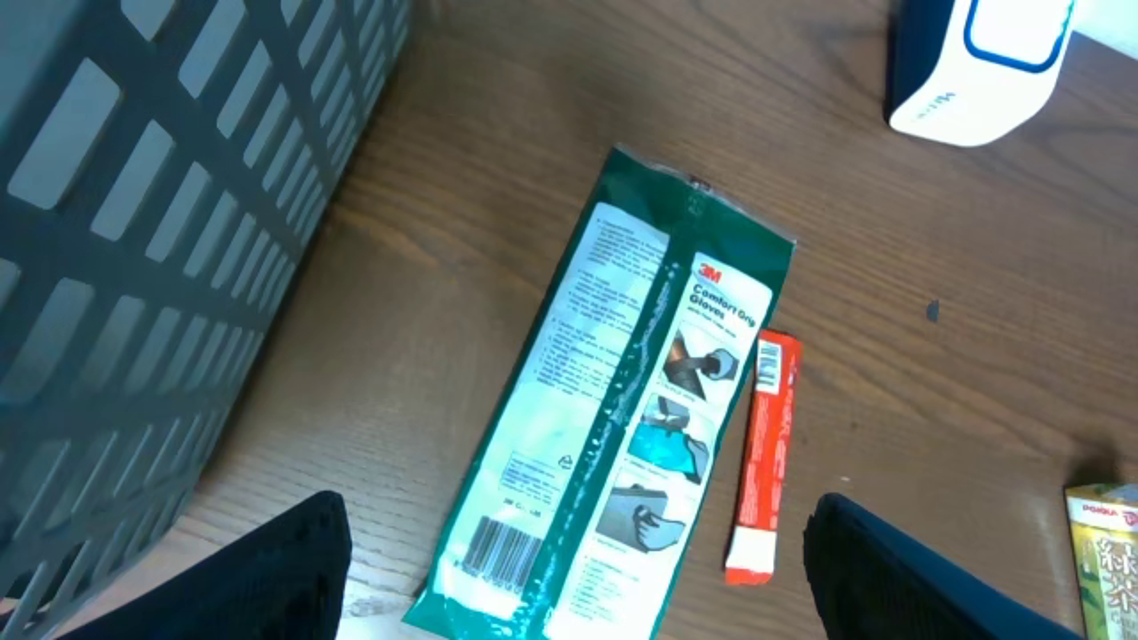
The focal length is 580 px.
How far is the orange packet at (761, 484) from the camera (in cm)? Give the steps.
Physical span ≈ 15.8 cm
Opposite edges: (747, 584), (783, 333)
Apparent span = √((783 − 747)² + (584 − 333)²) = 254 px
Distance from the camera = focal length × physical span ÷ apparent span = 580 × 15.8 ÷ 254 = 36.1 cm
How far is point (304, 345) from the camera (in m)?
0.320
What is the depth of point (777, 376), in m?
0.368
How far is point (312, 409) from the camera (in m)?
0.317
